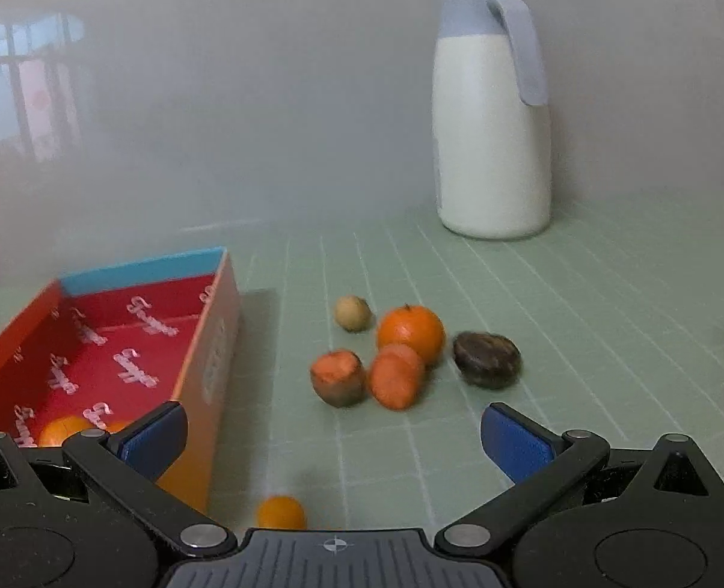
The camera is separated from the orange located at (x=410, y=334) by 26.8 cm.
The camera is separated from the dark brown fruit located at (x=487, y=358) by 24.8 cm.
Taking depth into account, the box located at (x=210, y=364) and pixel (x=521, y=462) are 19.2 cm apart.
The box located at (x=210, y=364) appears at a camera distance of 25.0 cm.
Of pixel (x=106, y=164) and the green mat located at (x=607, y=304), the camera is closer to the green mat located at (x=607, y=304).
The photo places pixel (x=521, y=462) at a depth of 10.9 cm.
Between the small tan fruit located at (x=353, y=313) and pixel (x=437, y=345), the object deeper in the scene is the small tan fruit located at (x=353, y=313).
